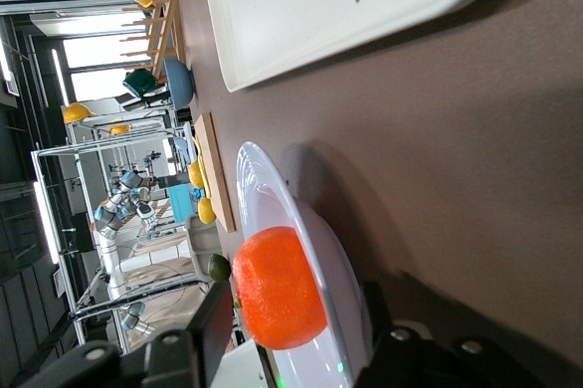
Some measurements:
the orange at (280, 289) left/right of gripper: left
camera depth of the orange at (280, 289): 0.206m
